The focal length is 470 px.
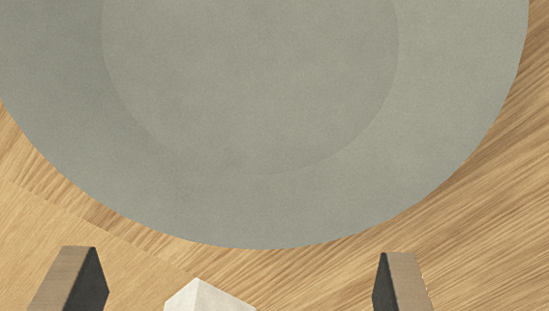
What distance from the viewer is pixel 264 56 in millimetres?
215

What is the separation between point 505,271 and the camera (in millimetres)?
309

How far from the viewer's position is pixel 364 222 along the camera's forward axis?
0.866 feet

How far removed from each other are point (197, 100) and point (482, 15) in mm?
131

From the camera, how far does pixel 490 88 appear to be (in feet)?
0.69

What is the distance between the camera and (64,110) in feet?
0.74

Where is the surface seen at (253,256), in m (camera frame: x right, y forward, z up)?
(-0.014, 0.306, -0.066)

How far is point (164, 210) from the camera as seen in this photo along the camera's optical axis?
265 mm

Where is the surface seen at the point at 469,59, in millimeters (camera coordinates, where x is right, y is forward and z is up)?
(84, 204, 41)

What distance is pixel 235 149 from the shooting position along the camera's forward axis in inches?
9.74

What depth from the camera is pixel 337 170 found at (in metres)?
0.25
